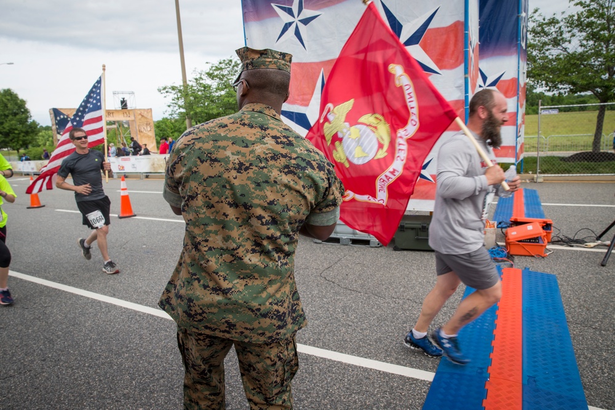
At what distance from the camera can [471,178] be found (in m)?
2.62

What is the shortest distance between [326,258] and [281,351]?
406cm

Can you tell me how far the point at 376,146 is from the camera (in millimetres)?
3299

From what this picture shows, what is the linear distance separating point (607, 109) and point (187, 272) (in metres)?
16.5

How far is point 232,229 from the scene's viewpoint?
1621 millimetres

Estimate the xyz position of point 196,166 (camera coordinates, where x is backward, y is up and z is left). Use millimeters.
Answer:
(-1628, 162, 465)

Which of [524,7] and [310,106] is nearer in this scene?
[310,106]

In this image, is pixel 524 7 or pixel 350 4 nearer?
pixel 350 4

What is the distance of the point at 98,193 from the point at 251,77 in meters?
4.77

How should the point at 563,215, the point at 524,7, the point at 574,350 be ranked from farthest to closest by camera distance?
the point at 524,7 > the point at 563,215 > the point at 574,350

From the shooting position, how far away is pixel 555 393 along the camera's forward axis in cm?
266

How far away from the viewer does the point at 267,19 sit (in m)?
6.25

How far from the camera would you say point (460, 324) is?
295 centimetres

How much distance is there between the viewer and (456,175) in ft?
8.77

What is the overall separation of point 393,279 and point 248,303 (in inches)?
139

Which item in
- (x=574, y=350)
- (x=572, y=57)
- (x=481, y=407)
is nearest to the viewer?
(x=481, y=407)

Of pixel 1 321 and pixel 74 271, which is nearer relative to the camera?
pixel 1 321

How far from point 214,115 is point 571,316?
18.9m

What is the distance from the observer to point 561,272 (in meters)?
4.79

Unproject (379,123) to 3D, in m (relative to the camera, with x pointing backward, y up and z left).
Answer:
(-3.29, 0.69, -0.61)

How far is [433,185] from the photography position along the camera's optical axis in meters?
5.71

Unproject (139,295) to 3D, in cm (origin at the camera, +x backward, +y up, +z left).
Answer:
(-481, -112, 207)

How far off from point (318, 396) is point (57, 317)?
3.26 m
